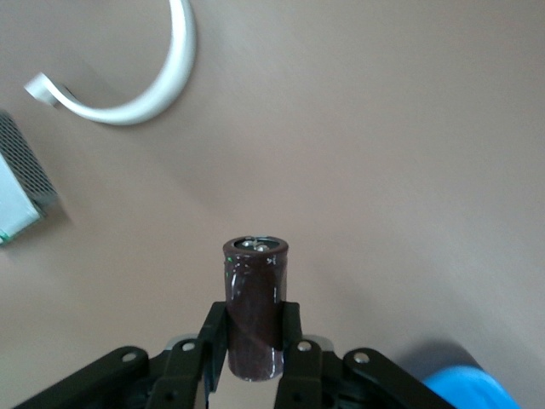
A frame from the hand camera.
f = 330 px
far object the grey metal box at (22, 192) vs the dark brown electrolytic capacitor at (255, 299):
The grey metal box.
